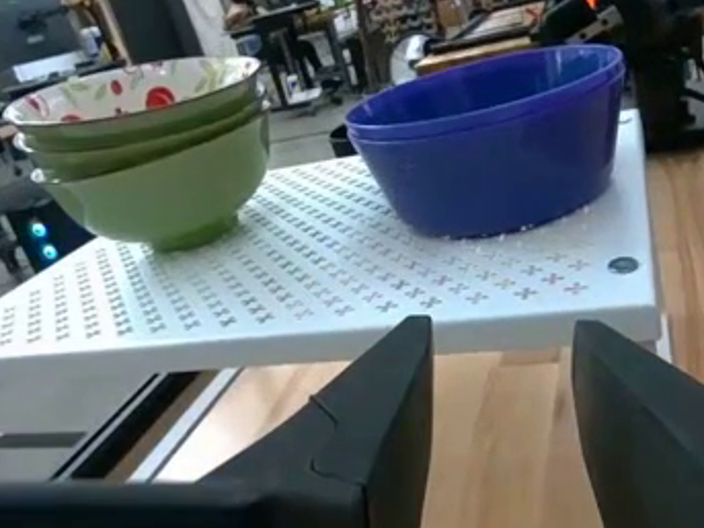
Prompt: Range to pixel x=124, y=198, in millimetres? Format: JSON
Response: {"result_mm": 318}

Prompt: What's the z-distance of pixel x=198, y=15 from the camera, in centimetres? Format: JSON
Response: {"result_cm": 415.0}

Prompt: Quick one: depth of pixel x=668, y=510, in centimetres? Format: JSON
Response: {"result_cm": 6.9}

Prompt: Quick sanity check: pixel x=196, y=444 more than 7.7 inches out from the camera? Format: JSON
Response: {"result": true}

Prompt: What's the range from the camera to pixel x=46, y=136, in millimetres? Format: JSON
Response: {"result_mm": 313}

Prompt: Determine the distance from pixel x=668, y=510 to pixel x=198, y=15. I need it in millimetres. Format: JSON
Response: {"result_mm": 4462}

